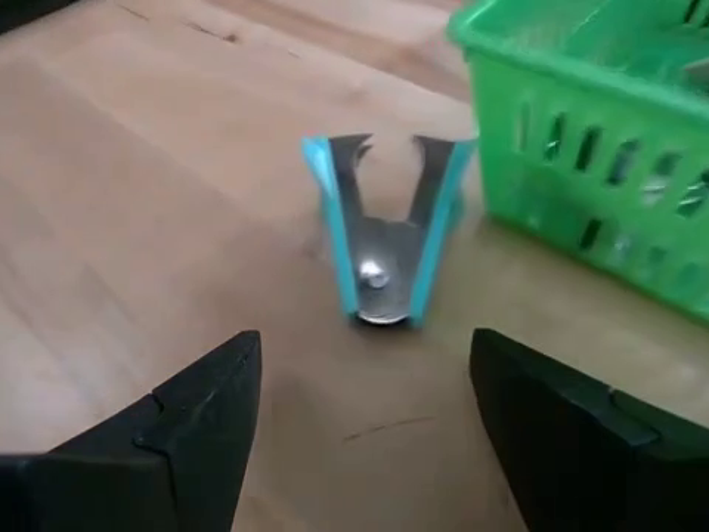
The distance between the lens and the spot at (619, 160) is 10.8 centimeters.
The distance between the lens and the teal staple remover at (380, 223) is 14.4 centimeters.
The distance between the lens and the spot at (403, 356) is 11.9 centimeters.
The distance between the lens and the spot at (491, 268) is 13.4 centimeters.
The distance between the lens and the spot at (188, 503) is 6.3 centimeters.
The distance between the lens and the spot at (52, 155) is 18.0 centimeters.
